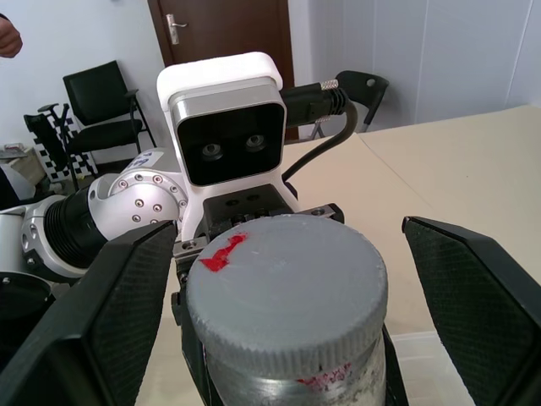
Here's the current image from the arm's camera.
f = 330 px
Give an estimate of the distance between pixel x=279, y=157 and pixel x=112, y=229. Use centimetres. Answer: Approx. 13.5 centimetres.
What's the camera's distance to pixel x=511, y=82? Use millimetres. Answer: Approx. 752 millimetres.
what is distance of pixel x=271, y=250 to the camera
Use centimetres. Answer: Approx. 8.0 centimetres.
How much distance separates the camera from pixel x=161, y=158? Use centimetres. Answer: Approx. 22.6 centimetres.
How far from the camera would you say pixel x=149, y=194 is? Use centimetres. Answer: Approx. 21.6 centimetres.
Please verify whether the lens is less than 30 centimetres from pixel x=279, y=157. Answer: Yes.
